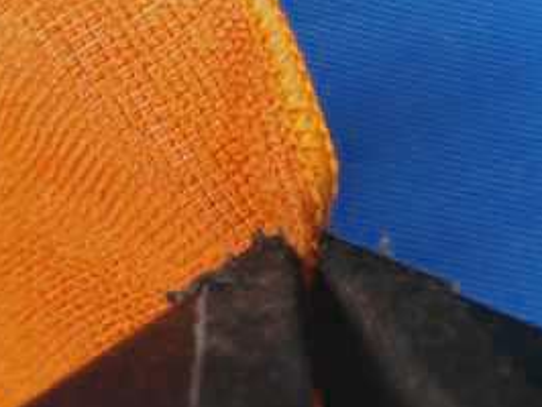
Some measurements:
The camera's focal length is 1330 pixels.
camera-to-point 388,206 distance: 248 mm.
camera-to-point 520,74 distance: 260 mm.
camera-to-point 443,237 distance: 248 mm.
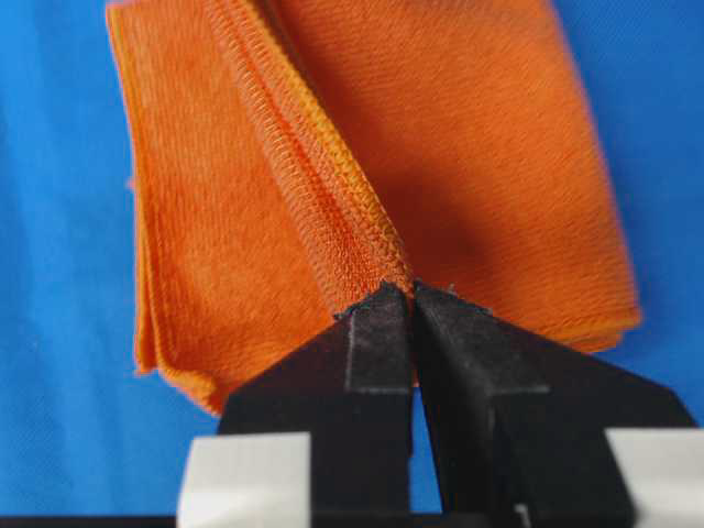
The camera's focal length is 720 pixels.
camera-to-point 613,263 distance: 209 mm.
camera-to-point 90,216 distance: 234 mm.
camera-to-point 531,242 distance: 209 mm.
